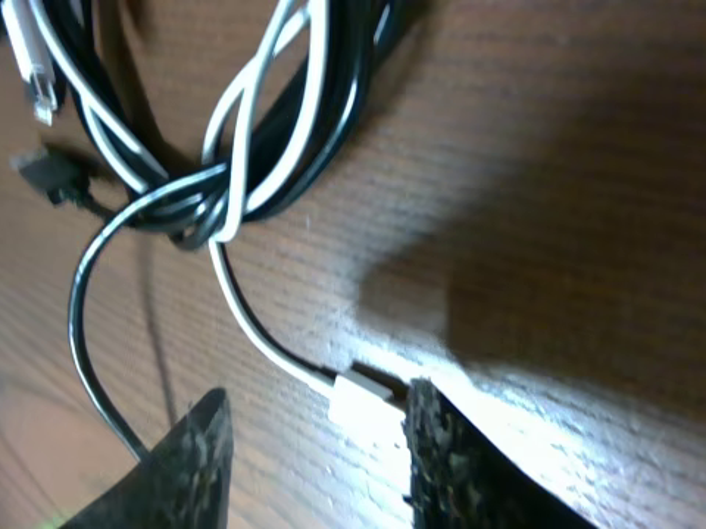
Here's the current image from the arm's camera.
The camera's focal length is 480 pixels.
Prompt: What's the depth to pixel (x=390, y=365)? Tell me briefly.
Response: It's about 117 mm away.

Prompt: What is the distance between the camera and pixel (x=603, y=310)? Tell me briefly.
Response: Roughly 94 mm.

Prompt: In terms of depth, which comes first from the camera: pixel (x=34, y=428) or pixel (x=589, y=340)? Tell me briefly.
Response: I'd say pixel (x=589, y=340).

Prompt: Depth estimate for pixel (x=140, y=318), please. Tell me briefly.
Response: Somewhere near 158 mm.

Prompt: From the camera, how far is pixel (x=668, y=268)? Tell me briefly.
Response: About 88 mm from the camera.

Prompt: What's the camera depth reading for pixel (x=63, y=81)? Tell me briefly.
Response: It's about 145 mm away.

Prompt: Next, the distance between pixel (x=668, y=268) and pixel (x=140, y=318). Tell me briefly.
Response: My estimate is 147 mm.

